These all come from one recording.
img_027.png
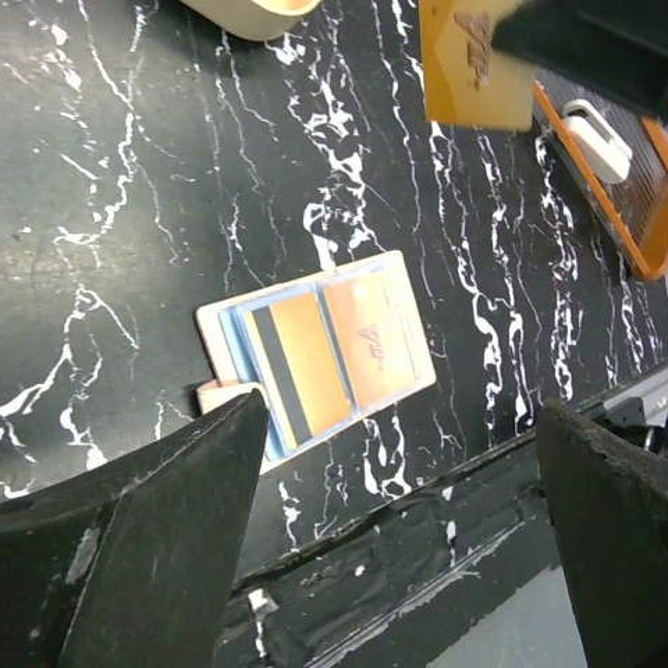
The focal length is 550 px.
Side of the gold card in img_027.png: right.
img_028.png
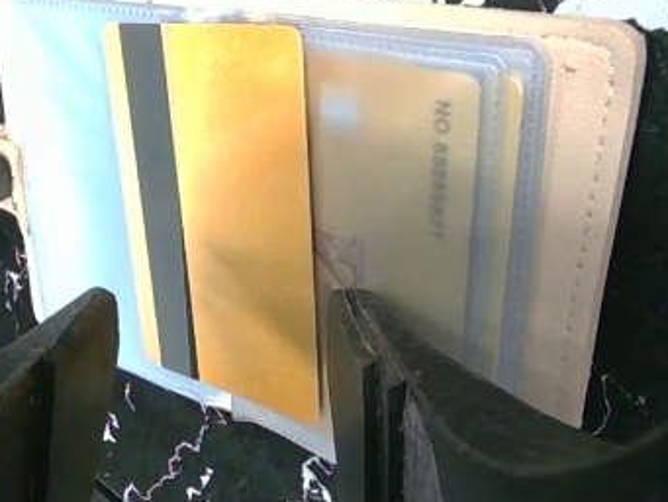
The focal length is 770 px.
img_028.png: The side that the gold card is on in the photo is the left.
